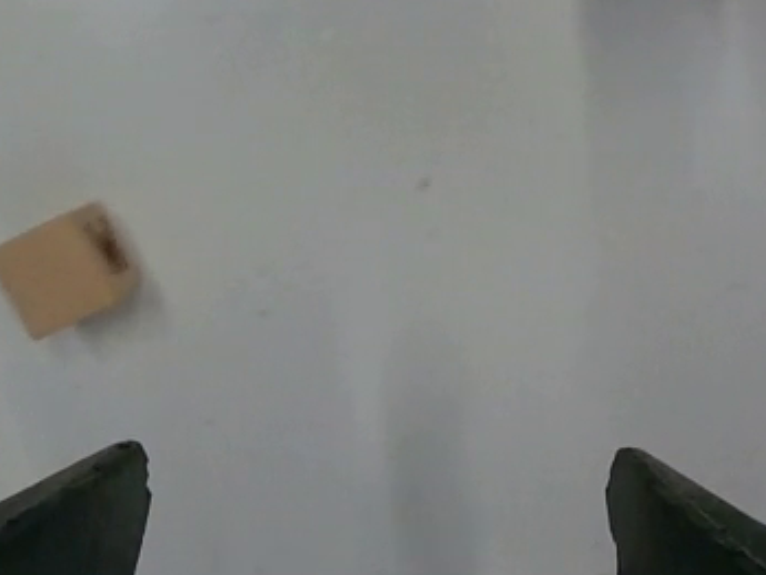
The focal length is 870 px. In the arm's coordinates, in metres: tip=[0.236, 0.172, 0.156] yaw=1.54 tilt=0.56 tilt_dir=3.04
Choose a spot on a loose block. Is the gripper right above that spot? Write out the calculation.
Loose block: at (64, 268)
Spot straight below the gripper: (376, 275)
Gap right in the image ≈ -0.092 m
Gap up in the image ≈ 0.010 m
Image right, in the arm's axes = (cos(yaw), sin(yaw)) = (cos(1.54), sin(1.54)) = (0.031, 1.000)
Image up, in the arm's axes = (-sin(yaw), cos(yaw)) = (-1.000, 0.031)
Move = gap right * image right + gap up * image up = -0.092 * (0.031, 1.000) + 0.010 * (-1.000, 0.031) = (-0.013, -0.092) m
New position = tip + move = (0.236, 0.172) + (-0.013, -0.092) = (0.223, 0.080) m
Length of the move = sqrt((-0.013)^2 + (-0.092)^2) = 0.093 m
Lined up (within 0.02 m)? 0.093 >= 0.02, so no
